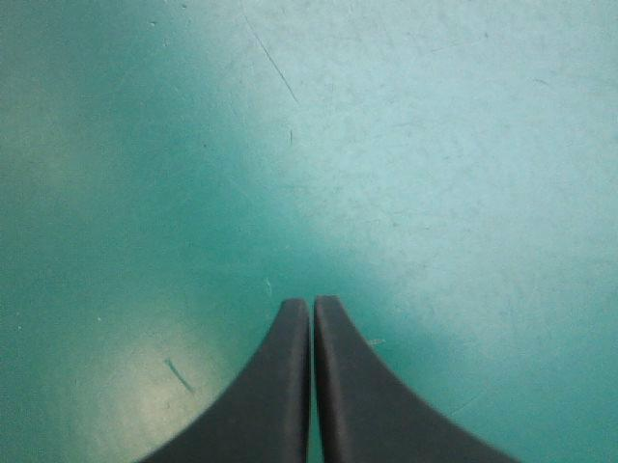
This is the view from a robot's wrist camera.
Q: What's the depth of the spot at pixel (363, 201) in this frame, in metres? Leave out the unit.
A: 0.21
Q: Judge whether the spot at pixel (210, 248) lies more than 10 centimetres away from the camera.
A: yep
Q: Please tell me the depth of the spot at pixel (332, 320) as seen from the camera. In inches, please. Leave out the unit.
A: 4
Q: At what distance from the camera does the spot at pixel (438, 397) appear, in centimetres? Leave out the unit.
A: 20
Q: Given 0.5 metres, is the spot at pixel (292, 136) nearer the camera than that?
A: yep
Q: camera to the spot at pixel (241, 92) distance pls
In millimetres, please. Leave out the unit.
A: 226
